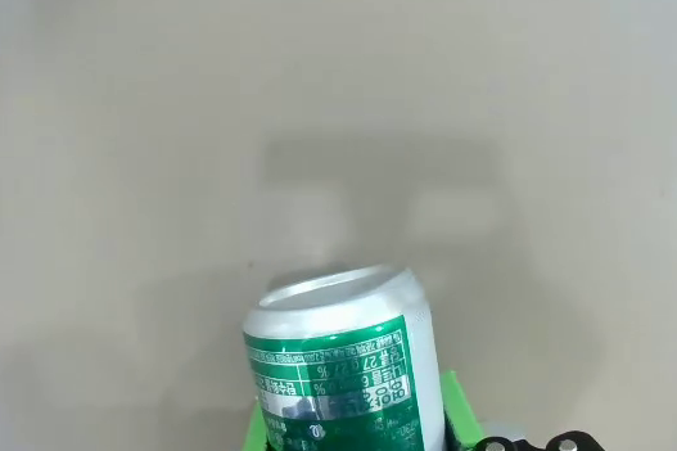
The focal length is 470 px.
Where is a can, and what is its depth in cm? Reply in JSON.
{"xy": [338, 343], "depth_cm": 10.4}
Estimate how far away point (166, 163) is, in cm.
14.0
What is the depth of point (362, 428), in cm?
10.5
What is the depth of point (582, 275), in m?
0.159
